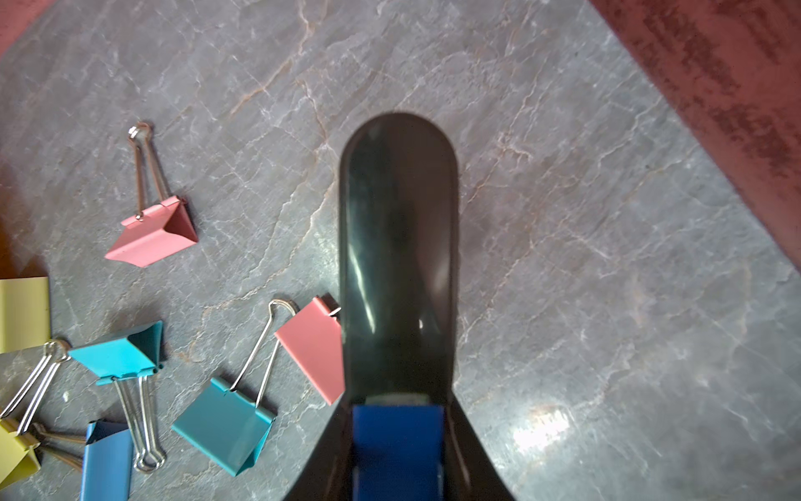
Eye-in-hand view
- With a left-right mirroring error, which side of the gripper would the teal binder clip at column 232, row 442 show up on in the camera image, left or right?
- right
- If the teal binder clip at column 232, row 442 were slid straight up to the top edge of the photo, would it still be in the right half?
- no
